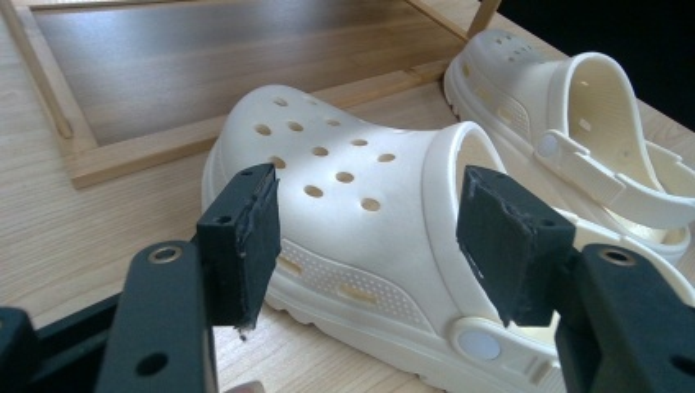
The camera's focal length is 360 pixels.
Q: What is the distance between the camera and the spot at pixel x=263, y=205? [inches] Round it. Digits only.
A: 4
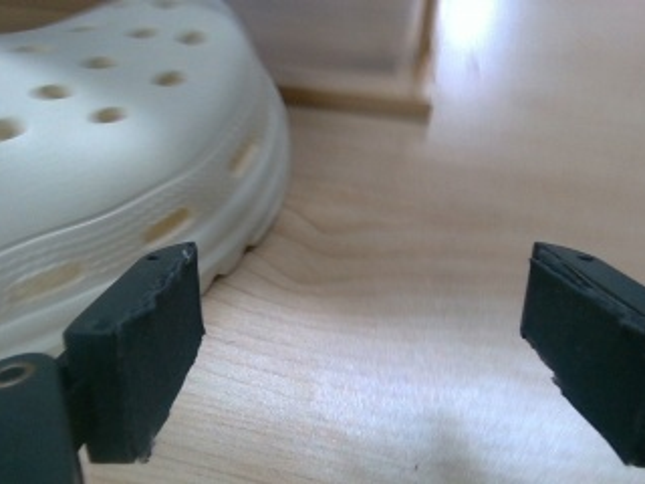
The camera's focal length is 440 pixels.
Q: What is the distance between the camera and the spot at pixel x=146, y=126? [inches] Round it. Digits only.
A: 5
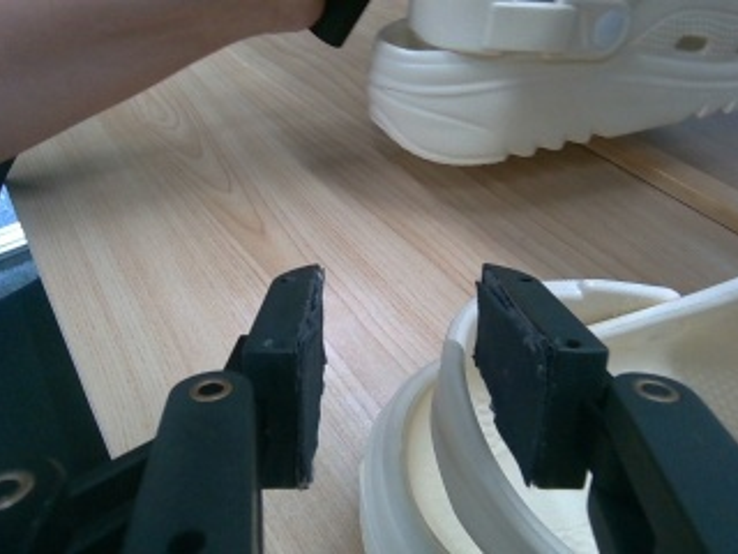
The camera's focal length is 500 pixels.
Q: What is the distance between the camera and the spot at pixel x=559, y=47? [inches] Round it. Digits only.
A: 9
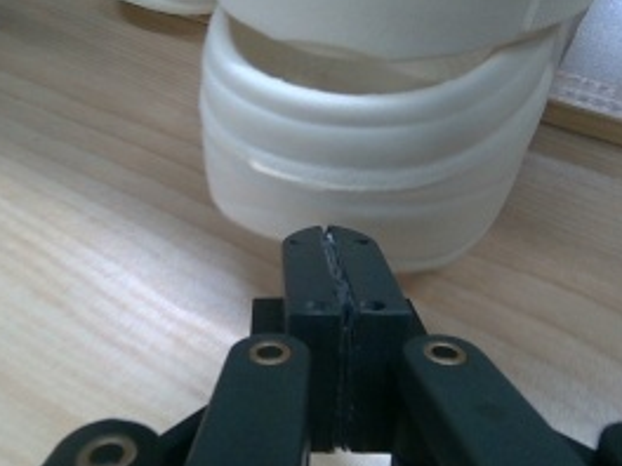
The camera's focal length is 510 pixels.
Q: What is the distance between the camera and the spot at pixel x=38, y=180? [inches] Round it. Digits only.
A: 7
